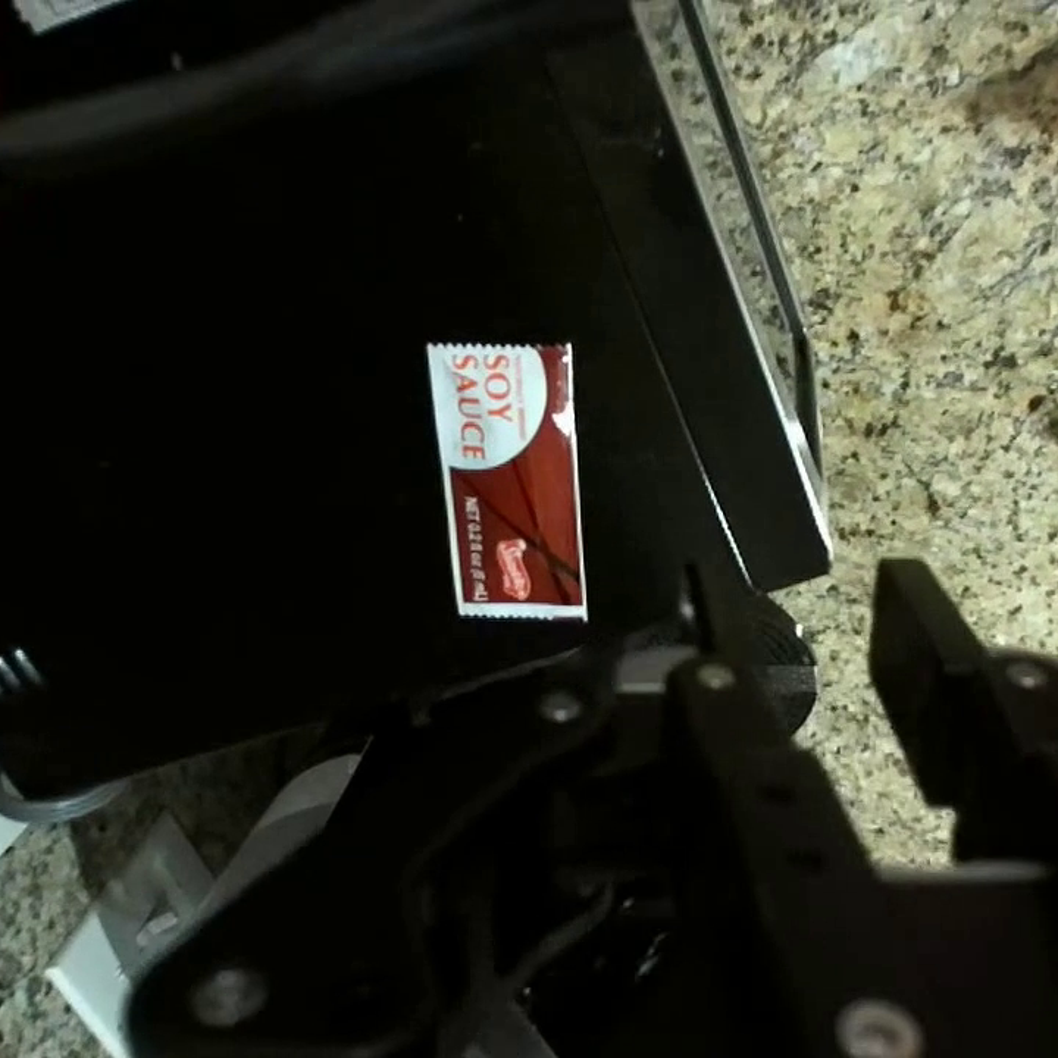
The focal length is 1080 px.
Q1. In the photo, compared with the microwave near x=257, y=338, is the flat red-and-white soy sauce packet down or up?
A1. Down

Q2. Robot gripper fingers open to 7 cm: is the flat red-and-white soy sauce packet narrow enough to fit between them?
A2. Yes

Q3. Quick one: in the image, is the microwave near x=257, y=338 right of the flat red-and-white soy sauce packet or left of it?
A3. Left

